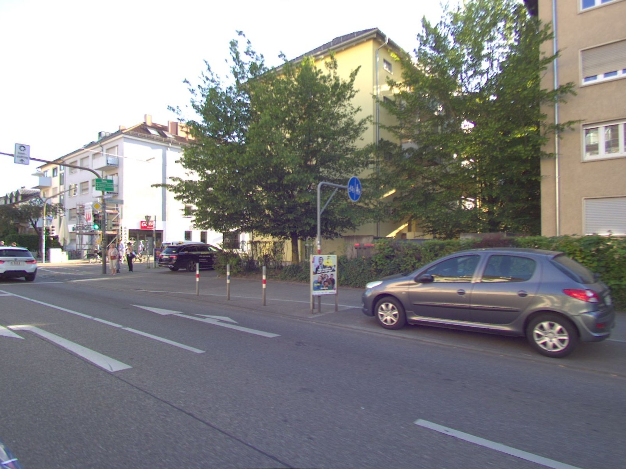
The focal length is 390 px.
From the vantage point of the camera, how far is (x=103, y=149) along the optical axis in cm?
4067

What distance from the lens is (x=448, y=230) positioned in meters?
17.1

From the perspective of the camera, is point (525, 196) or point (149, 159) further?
point (149, 159)

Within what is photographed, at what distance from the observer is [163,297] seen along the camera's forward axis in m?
10.7

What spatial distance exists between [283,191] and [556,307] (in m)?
11.9

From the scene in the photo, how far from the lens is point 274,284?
13.5 metres

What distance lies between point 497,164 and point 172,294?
13337mm

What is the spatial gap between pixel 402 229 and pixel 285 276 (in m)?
10.7

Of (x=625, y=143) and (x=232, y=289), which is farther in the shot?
(x=625, y=143)

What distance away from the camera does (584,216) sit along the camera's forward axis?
15.1 m

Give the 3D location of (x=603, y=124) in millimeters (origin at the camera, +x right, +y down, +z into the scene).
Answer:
(10542, -3904, 14947)

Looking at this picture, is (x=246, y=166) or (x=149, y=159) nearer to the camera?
(x=246, y=166)

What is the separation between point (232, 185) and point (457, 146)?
31.4 ft

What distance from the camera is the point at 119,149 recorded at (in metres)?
38.3

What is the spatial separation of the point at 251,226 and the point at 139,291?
5.95 m

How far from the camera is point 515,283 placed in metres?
5.75

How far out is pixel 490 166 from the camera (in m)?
16.1

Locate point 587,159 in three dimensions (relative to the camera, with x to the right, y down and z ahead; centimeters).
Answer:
(1005, -269, 1503)

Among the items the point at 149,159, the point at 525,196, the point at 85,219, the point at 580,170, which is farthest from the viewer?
the point at 149,159

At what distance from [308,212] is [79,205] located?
130ft

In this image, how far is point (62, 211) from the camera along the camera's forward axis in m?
39.7

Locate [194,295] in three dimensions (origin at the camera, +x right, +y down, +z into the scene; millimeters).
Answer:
(-3415, 1704, 11027)

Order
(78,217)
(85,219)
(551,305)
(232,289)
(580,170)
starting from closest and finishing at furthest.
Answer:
(551,305) < (232,289) < (580,170) < (85,219) < (78,217)
